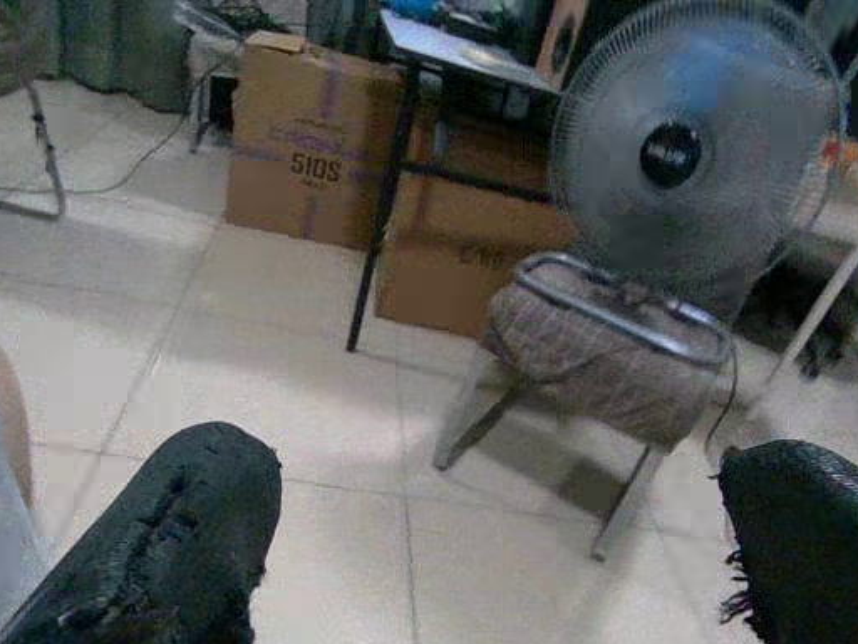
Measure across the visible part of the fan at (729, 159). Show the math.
Real size ≈ 44.8 cm
Edges: (570, 85), (822, 203)
Size in pixels = sqrt((822 - 570)^2 + (203 - 85)^2) = 278 px
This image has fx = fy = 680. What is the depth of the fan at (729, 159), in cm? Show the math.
Depth = focal length * real size / size in pixels = 680 * 44.8 / 278 = 109.6 cm
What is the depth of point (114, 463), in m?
1.141
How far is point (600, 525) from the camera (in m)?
1.335
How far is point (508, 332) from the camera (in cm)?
113.1
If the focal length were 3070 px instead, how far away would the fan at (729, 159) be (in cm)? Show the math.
Depth = focal length * real size / size in pixels = 3070 * 44.8 / 278 = 494.7 cm
